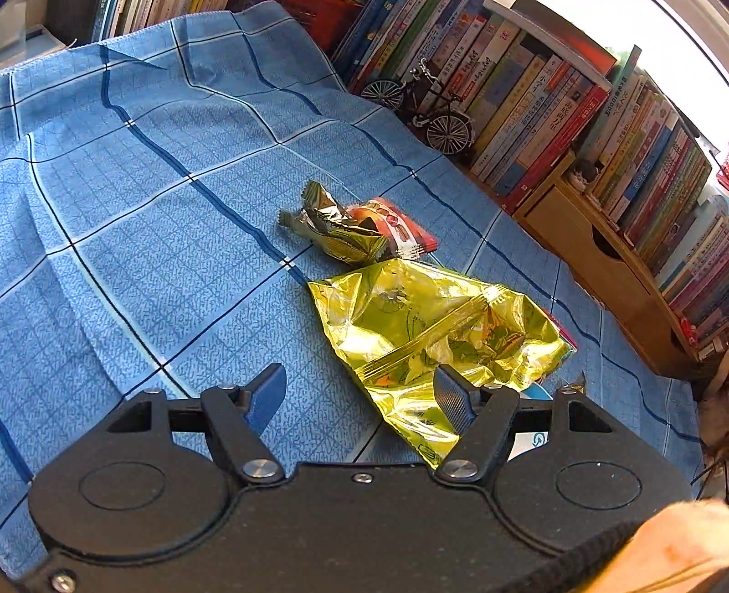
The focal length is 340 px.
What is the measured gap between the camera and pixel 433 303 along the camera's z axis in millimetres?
201

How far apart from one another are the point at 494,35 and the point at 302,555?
0.524 meters

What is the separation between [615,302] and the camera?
41.9cm

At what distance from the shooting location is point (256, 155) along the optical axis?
279mm

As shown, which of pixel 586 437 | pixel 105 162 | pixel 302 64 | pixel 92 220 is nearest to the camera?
pixel 586 437

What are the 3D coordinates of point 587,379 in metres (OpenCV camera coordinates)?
(0.244, 0.099, 0.300)

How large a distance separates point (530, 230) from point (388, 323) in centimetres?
34.9

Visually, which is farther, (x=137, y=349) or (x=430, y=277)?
(x=430, y=277)

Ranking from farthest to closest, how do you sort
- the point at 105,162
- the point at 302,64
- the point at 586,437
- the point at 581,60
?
the point at 302,64, the point at 581,60, the point at 105,162, the point at 586,437

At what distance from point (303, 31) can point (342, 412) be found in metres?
0.484

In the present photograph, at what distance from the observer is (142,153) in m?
0.226

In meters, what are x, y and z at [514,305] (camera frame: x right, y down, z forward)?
(0.099, 0.012, 0.207)

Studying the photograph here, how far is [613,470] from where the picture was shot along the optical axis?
1.90 inches

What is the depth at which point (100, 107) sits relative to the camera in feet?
0.749

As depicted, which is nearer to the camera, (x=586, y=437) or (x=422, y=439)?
(x=586, y=437)

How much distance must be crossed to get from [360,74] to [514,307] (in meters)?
0.408

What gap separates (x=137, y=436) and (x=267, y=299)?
146mm

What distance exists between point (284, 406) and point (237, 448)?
0.111 metres

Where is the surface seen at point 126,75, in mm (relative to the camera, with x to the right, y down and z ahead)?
(-248, -222, 238)

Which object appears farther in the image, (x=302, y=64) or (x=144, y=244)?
(x=302, y=64)

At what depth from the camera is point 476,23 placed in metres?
0.337

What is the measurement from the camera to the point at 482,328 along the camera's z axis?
0.204 metres

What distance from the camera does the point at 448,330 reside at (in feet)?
0.646
